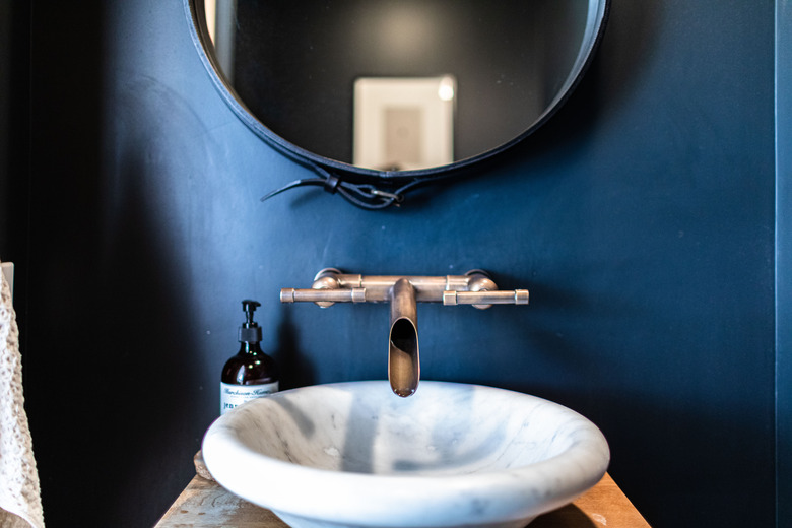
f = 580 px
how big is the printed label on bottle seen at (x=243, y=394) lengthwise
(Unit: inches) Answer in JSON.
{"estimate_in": 3.1}
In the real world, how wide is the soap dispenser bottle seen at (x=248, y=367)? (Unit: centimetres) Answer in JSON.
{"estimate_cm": 7.3}
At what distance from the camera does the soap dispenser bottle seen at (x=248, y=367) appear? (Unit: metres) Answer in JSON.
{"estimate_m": 0.812}
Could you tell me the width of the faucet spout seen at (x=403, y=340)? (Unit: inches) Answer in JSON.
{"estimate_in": 1.3}
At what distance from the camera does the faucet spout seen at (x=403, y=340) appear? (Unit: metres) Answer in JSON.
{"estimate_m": 0.683}
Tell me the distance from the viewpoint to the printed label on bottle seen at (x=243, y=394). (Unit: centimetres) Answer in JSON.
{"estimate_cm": 78.6}
